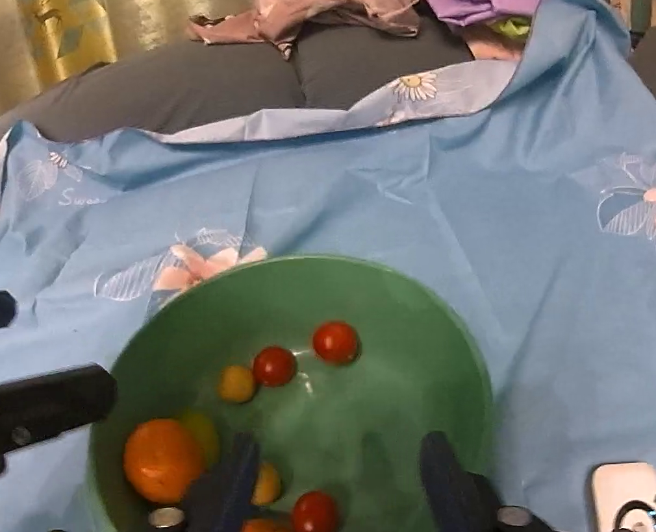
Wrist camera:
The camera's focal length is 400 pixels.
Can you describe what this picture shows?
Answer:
A green bowl holding small red and yellow round items and a larger orange one sits on a blue floral cloth, with dark gripper fingers reaching in and dark cushions behind.
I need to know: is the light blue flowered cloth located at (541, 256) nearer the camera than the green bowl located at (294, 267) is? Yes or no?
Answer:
no
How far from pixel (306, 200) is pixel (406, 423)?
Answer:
29.4 centimetres
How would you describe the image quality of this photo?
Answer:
The image is a little soft and grainy, but the main objects are clear.
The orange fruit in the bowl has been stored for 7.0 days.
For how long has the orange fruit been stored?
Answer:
7.0 days
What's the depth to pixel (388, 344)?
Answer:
24.5 centimetres
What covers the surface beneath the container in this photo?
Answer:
A blue floral cloth
